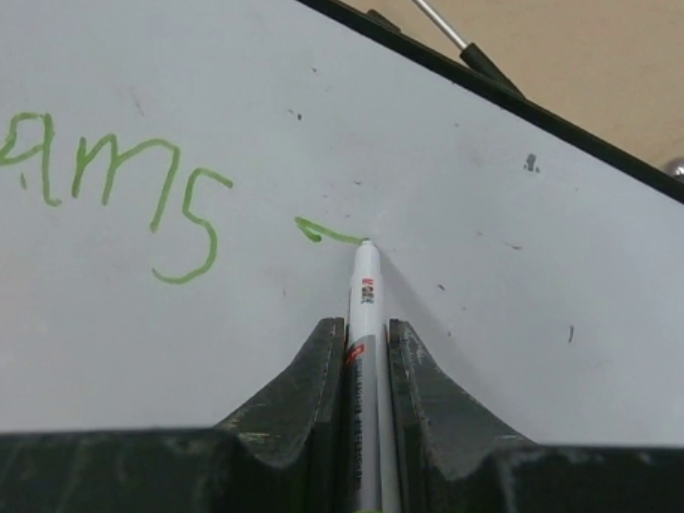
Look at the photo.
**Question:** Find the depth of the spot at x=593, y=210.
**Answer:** 18.3 centimetres

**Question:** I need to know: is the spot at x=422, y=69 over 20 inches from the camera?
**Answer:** no

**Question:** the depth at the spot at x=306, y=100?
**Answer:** 18.7 centimetres

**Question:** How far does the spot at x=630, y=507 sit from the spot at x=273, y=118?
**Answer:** 17.4 centimetres

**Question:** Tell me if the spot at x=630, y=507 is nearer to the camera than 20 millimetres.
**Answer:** no

